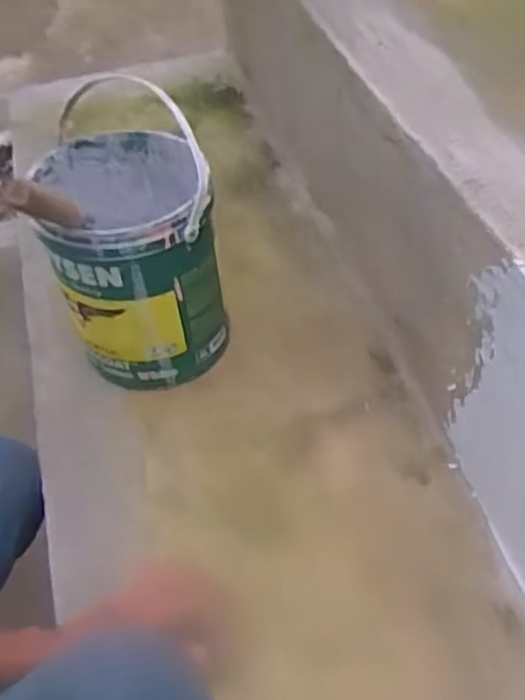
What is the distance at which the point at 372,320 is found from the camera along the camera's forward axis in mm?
801

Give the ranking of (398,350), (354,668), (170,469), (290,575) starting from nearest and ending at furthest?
(354,668), (290,575), (170,469), (398,350)

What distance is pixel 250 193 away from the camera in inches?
40.90

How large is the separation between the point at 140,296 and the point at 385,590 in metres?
0.350

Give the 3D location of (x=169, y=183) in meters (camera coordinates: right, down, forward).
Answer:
(-0.096, -0.171, 0.781)

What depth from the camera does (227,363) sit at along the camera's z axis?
79.7 cm

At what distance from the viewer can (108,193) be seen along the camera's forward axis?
2.572ft

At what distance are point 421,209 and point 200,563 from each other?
0.370m

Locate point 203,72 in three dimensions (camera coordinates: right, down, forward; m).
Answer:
(-0.093, -0.450, 1.243)

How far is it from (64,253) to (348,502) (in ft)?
1.108

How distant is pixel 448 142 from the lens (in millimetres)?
583

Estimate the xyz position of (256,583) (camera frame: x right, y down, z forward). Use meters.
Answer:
(-0.005, 0.203, 0.588)

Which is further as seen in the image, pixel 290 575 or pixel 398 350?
pixel 398 350

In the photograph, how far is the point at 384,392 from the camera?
75.0cm

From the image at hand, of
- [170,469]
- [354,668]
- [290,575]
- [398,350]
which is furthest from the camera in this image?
[398,350]

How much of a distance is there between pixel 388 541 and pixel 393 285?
1.078 ft

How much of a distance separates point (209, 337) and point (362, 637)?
0.352m

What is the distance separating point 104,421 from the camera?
2.407 ft

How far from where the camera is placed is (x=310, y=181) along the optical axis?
102.9 centimetres

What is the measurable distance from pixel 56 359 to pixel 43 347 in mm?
29

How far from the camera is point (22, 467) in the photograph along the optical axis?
691 mm

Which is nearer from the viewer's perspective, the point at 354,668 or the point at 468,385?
the point at 354,668

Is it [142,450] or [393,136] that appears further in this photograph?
[142,450]
